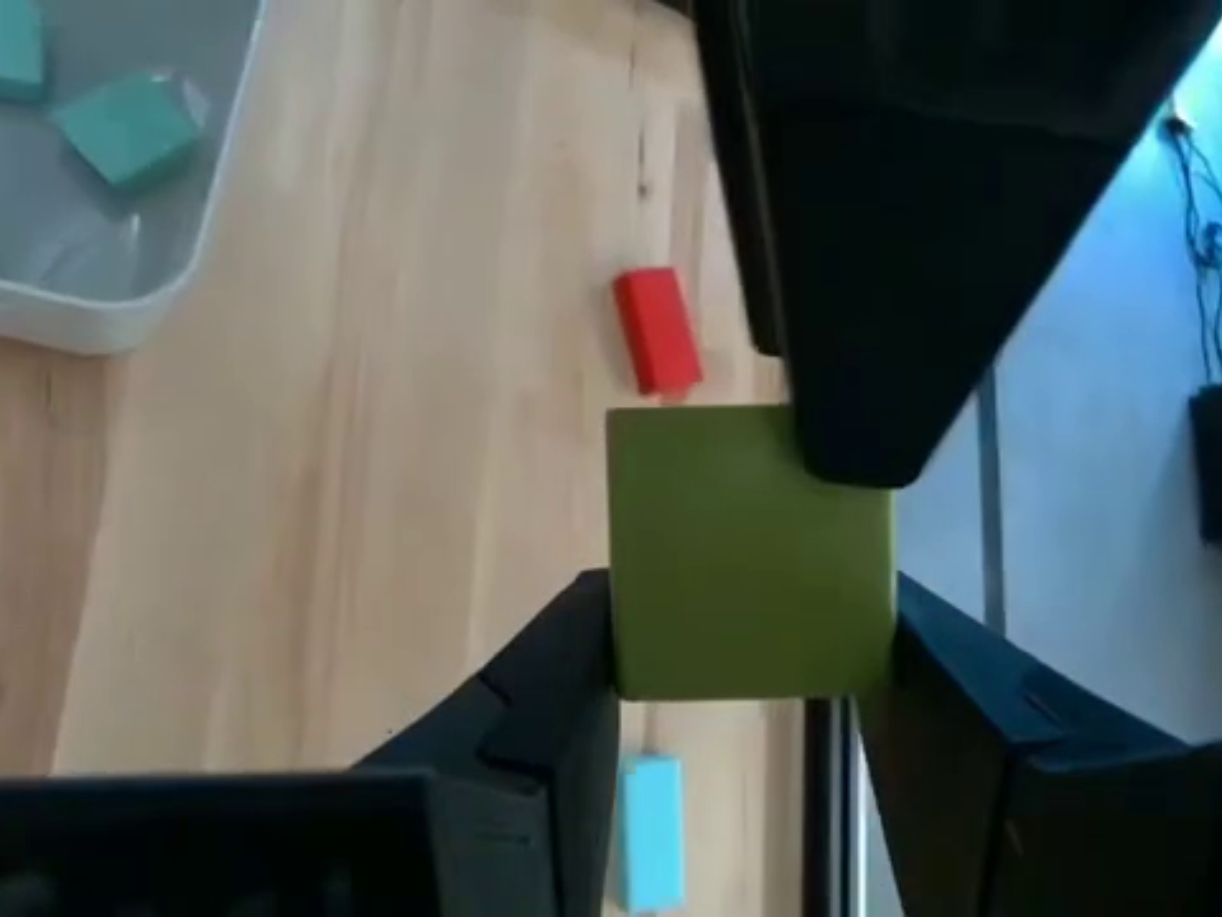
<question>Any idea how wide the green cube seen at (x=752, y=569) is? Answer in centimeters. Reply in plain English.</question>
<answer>In reality, the green cube seen at (x=752, y=569) is 2.9 cm wide.</answer>
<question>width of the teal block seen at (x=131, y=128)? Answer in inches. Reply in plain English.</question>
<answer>Width-wise, the teal block seen at (x=131, y=128) comes in at 1.6 in.</answer>
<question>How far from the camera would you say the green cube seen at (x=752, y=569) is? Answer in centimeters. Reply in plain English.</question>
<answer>In camera coordinates, the green cube seen at (x=752, y=569) has a depth of 8.7 cm.</answer>
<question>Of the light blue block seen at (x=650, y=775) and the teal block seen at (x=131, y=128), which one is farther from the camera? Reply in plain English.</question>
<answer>Between the teal block seen at (x=131, y=128) and the light blue block seen at (x=650, y=775), the more distant from the lens is the light blue block.</answer>
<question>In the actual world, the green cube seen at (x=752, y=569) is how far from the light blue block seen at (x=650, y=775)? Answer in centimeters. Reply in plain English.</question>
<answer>The distance separating the green cube seen at (x=752, y=569) and the light blue block seen at (x=650, y=775) is roughly 31.0 cm.</answer>
